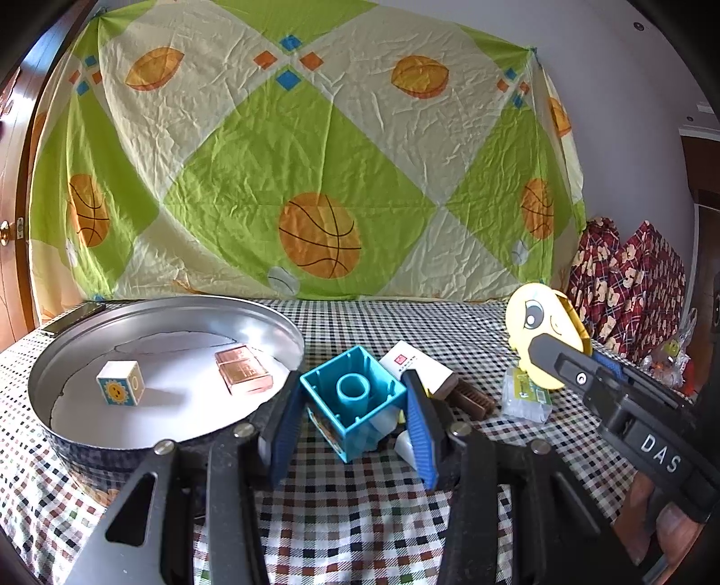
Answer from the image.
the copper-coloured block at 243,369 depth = 24.3 cm
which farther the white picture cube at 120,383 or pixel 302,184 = Pixel 302,184
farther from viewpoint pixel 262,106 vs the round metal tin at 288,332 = Pixel 262,106
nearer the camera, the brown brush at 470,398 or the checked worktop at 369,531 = The checked worktop
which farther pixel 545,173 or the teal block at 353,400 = Pixel 545,173
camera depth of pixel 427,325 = 46.1 cm
